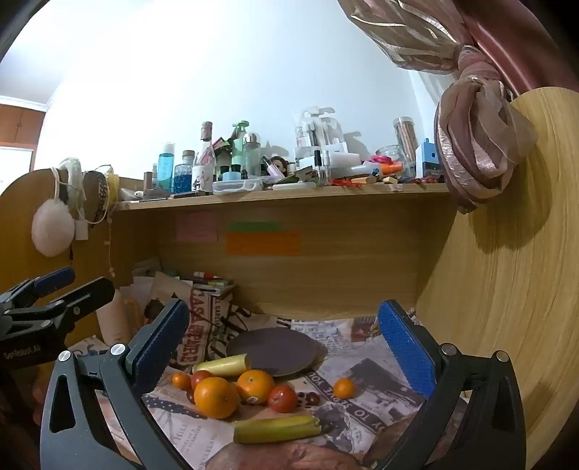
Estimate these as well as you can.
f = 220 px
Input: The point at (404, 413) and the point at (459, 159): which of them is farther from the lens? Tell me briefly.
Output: The point at (404, 413), it's more distant.
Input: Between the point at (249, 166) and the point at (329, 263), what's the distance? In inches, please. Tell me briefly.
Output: I'd say 12 inches.
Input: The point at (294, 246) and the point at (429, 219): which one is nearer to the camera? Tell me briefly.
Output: It looks like the point at (429, 219) is nearer.
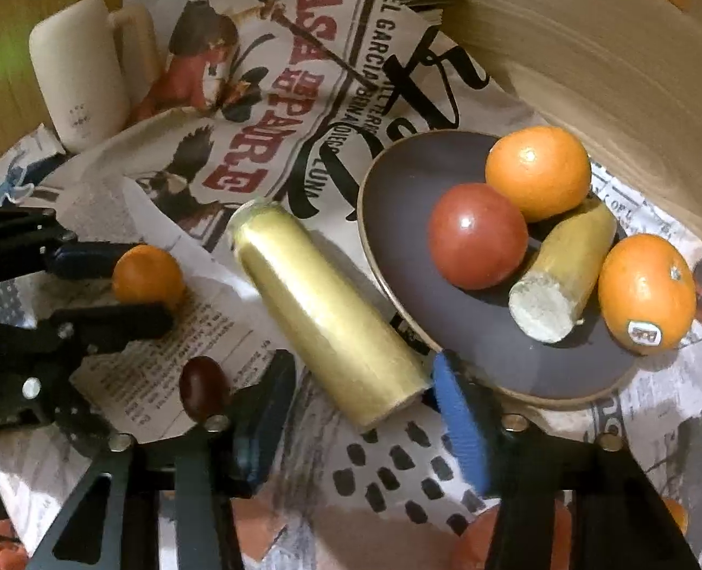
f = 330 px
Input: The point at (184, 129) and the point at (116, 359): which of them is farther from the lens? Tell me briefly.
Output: The point at (184, 129), it's more distant.
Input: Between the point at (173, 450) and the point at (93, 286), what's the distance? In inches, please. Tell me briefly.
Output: I'd say 5 inches.
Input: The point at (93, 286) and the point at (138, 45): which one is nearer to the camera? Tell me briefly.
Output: It looks like the point at (93, 286) is nearer.
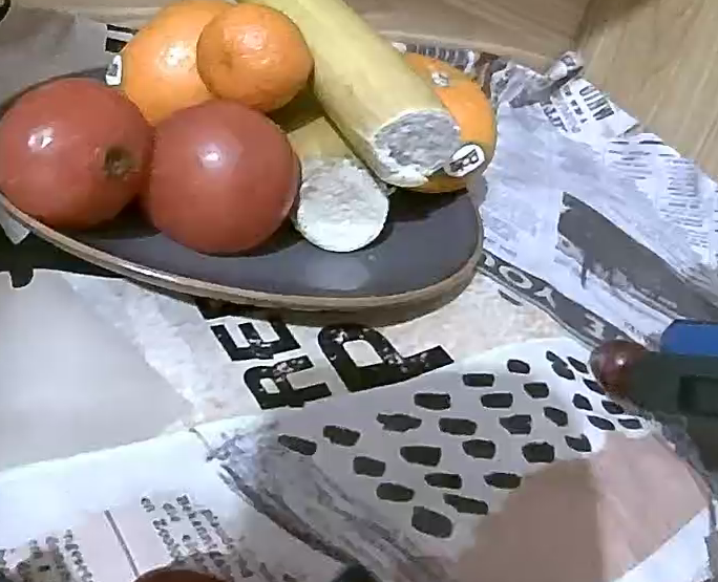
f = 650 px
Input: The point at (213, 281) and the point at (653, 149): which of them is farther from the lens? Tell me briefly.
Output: The point at (653, 149), it's more distant.
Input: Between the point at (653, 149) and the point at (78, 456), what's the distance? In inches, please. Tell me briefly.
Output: I'd say 18 inches.
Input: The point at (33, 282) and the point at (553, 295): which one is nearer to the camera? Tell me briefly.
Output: It looks like the point at (33, 282) is nearer.
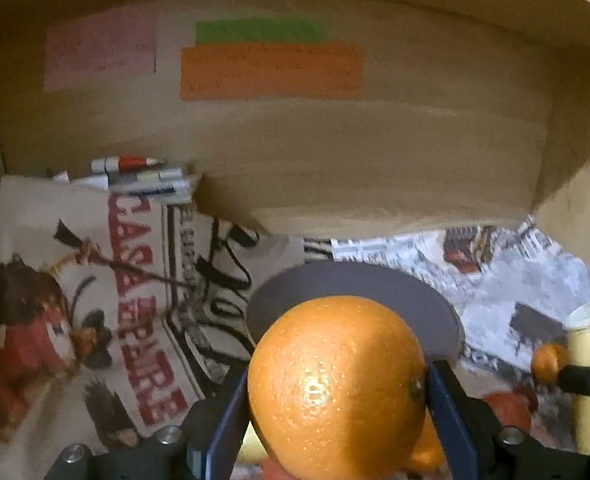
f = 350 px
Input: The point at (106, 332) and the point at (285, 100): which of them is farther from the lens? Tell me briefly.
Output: The point at (285, 100), it's more distant.
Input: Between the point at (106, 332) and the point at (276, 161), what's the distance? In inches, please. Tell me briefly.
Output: I'd say 10 inches.
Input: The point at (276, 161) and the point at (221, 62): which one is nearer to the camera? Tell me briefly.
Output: It looks like the point at (221, 62) is nearer.
